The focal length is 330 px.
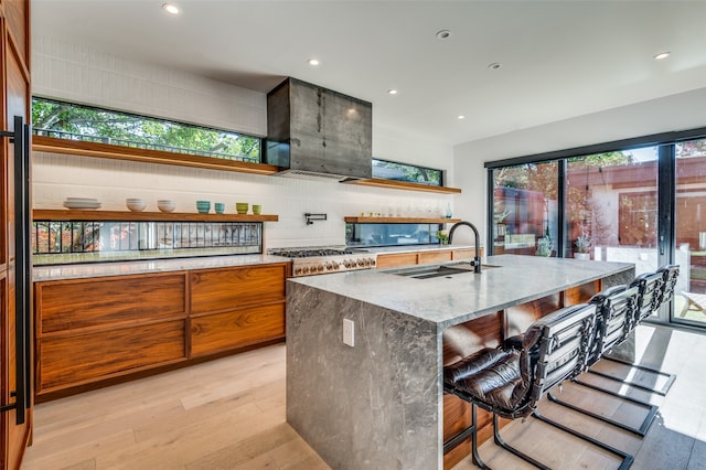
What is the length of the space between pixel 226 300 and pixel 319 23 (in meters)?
2.36

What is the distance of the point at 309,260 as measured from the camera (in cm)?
344

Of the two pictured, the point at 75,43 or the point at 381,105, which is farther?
the point at 381,105

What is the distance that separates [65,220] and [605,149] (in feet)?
19.7

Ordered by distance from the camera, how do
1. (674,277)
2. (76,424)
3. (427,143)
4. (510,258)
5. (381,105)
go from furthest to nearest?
1. (427,143)
2. (381,105)
3. (510,258)
4. (674,277)
5. (76,424)

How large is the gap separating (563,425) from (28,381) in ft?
8.57

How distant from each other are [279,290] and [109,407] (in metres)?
1.50

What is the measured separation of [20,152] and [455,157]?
6.12 m

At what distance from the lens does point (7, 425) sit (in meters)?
1.32

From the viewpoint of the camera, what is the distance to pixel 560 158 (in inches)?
191

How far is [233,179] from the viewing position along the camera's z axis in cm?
370

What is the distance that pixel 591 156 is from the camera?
4.65m

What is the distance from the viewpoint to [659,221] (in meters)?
4.10

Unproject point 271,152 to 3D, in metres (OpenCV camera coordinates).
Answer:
(-0.92, -0.94, 3.81)

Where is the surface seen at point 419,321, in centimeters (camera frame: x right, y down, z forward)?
(24, 32, 122)

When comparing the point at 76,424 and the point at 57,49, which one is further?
the point at 57,49

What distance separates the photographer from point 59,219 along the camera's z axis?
2617 millimetres

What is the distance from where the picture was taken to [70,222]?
2.78 m

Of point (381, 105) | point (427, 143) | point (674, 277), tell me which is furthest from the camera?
point (427, 143)

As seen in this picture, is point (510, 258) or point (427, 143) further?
point (427, 143)

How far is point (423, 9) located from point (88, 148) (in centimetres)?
276

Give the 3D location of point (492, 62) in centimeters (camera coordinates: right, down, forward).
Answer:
(128, -158, 306)

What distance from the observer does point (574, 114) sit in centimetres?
457
